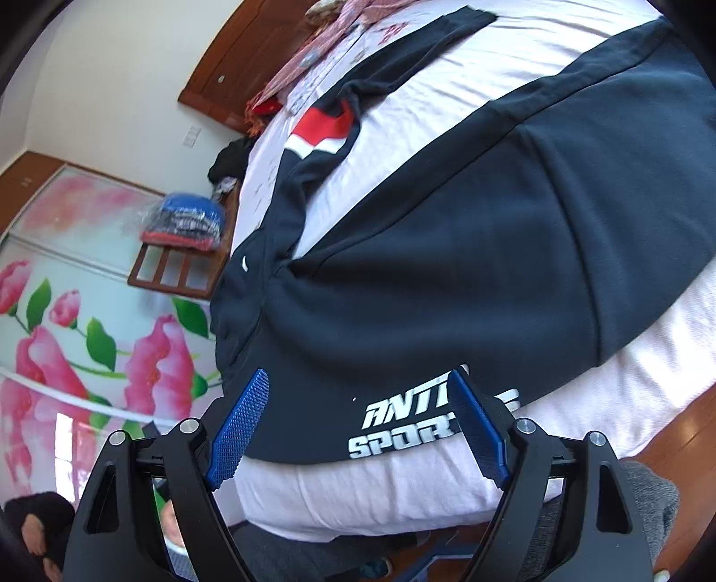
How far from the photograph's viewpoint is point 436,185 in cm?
20.3

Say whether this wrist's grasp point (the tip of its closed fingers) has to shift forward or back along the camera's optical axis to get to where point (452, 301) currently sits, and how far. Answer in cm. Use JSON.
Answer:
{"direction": "forward", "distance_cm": 4.3}

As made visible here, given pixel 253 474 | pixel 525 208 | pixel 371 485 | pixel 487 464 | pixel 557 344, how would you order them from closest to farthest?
pixel 487 464 → pixel 557 344 → pixel 525 208 → pixel 371 485 → pixel 253 474

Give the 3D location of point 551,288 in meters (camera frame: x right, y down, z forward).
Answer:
(0.103, -0.006, 0.122)

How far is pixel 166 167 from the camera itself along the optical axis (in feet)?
5.264

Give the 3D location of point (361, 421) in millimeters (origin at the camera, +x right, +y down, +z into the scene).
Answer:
(3, 94, 203)

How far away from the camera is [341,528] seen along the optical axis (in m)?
0.215

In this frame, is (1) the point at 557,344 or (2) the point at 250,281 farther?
(2) the point at 250,281

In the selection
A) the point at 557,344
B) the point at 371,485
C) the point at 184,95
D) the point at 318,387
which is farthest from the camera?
the point at 184,95

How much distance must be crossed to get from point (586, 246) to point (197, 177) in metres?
2.338

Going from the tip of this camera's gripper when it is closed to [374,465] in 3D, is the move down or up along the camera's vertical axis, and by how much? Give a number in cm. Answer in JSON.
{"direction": "down", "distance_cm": 9.7}

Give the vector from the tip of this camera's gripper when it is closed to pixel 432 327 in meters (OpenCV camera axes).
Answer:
(0.048, -0.019, 0.048)

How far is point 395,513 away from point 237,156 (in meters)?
1.682

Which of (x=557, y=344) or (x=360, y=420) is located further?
(x=360, y=420)

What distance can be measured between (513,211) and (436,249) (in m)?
0.062

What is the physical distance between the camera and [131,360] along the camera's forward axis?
3.393ft

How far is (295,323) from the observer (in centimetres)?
31.0

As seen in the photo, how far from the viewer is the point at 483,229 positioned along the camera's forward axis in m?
0.164

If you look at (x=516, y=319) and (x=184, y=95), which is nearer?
(x=516, y=319)

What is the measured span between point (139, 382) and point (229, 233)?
34.63 inches

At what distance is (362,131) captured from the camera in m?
0.338

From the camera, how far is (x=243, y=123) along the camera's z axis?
1.446m

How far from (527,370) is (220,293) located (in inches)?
19.86

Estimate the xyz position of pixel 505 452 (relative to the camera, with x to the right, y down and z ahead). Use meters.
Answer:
(0.041, 0.043, 0.062)

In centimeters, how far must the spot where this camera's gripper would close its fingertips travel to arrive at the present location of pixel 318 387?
14.1

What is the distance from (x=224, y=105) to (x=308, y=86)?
40.43 inches

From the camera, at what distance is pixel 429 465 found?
16.4 centimetres
